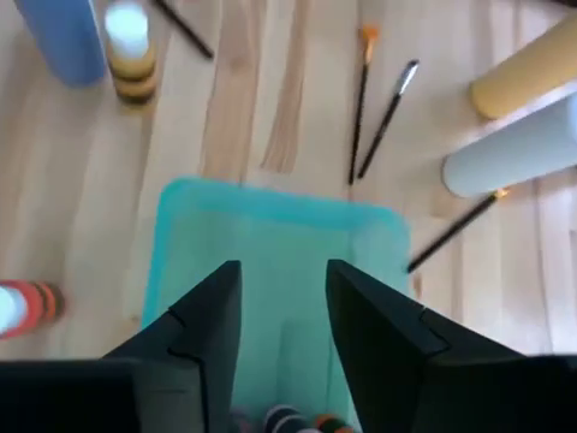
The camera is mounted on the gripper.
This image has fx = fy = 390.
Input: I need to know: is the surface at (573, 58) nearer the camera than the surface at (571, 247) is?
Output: Yep
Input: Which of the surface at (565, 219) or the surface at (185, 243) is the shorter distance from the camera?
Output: surface at (185, 243)
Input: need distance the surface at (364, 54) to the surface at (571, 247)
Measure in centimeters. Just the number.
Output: 29.7
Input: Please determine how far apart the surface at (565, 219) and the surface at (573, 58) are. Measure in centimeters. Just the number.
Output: 17.5
